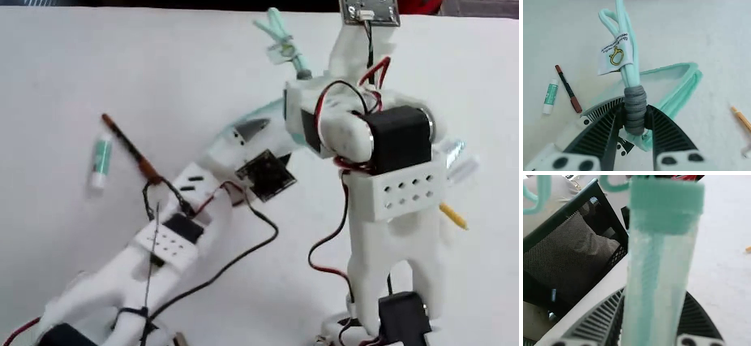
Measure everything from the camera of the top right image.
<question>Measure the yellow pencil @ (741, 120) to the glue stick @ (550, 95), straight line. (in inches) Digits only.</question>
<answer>15.6</answer>
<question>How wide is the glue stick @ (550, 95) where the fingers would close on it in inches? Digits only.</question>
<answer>0.9</answer>
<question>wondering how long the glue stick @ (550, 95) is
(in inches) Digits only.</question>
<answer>3.2</answer>
